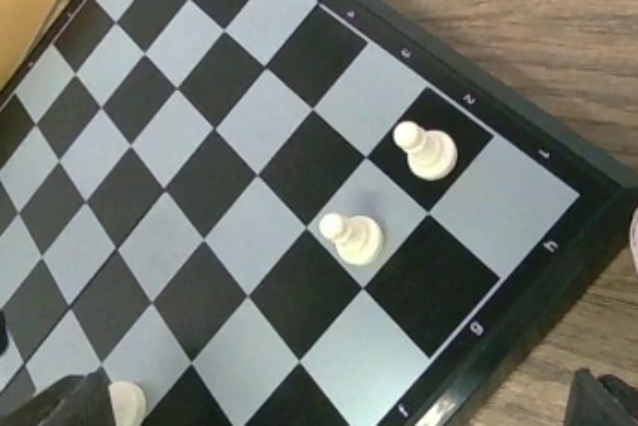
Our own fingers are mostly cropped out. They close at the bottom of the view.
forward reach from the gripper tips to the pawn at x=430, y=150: 13.0 cm
